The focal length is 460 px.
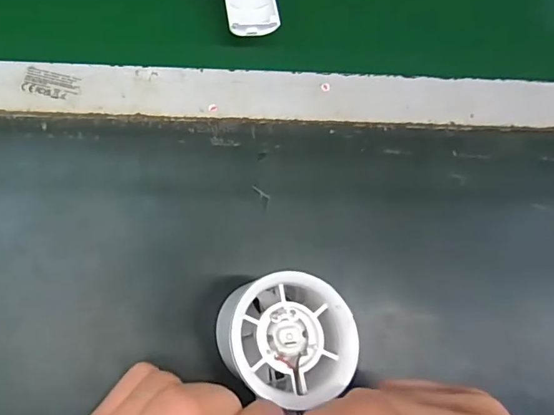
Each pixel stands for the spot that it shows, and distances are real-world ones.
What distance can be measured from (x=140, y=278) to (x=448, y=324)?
18.3 centimetres

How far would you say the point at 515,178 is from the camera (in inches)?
13.39

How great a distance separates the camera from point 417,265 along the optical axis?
1.023ft

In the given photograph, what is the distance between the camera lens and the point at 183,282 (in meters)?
0.272

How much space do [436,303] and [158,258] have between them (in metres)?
0.167

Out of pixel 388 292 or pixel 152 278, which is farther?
pixel 388 292

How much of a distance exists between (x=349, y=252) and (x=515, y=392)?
11.7 cm

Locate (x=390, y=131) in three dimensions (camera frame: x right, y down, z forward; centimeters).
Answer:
(7.1, -5.2, 32.3)

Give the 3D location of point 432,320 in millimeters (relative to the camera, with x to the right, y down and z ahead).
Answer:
(86, 64, 306)

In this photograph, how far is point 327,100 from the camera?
12.62 inches

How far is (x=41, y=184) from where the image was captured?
25.3 centimetres

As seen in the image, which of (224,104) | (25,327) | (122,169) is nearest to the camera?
(25,327)

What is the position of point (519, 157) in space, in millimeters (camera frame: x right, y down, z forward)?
(156, -36, 347)

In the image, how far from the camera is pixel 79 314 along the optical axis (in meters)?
0.249

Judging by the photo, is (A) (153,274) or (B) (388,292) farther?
(B) (388,292)

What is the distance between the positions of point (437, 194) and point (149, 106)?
19.3cm

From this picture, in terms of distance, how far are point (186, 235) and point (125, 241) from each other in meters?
0.036

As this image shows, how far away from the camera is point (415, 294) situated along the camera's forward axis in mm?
307

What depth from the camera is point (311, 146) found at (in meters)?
0.303

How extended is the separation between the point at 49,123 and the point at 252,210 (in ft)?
0.453

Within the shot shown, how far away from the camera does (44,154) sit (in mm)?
257

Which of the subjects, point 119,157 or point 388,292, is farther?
point 388,292

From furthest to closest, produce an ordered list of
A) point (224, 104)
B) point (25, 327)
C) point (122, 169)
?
point (224, 104) > point (122, 169) > point (25, 327)
